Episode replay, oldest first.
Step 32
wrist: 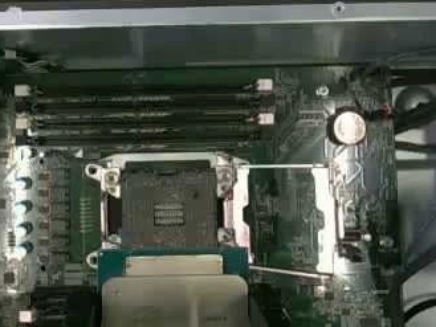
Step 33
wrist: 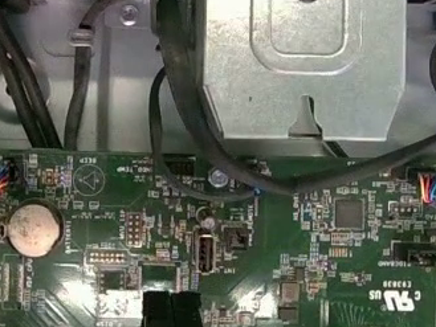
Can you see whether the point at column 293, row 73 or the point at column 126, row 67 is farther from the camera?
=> point at column 126, row 67
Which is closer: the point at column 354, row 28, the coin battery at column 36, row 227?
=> point at column 354, row 28
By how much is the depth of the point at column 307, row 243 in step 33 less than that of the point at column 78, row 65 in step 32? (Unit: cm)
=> 10.6
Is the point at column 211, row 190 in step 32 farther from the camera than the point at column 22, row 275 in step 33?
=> Yes.
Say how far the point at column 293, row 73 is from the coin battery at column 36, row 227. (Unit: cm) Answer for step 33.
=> 11.8
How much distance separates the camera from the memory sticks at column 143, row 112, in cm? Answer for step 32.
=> 32.7
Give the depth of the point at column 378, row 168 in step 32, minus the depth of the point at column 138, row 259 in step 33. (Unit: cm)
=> 14.0
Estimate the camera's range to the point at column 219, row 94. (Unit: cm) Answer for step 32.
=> 33.2
